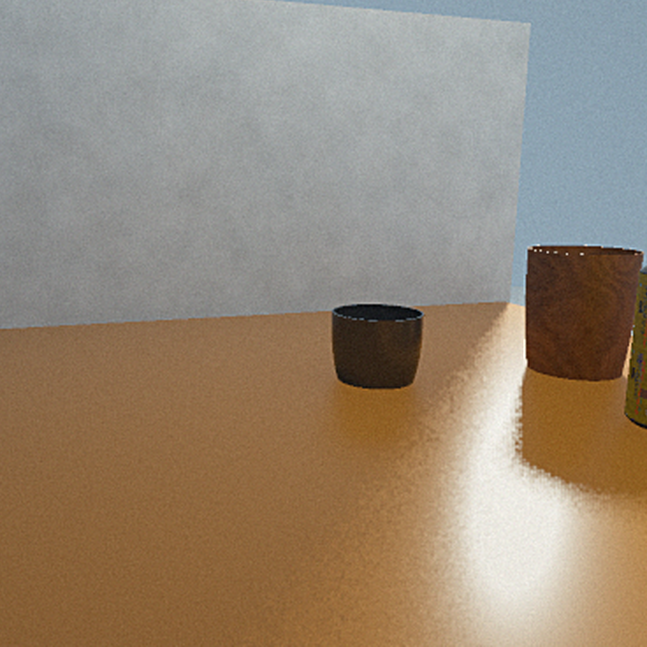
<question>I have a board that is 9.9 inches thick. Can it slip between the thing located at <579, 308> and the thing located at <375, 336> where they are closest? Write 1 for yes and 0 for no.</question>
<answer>0</answer>
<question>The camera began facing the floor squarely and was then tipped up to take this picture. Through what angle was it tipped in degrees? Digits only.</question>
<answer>78</answer>
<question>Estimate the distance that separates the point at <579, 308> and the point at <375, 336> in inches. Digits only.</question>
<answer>7.8</answer>
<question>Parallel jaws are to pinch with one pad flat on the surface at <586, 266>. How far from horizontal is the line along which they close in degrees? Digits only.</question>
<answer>0</answer>
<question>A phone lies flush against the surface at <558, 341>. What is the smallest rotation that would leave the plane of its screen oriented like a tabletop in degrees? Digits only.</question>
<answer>85</answer>
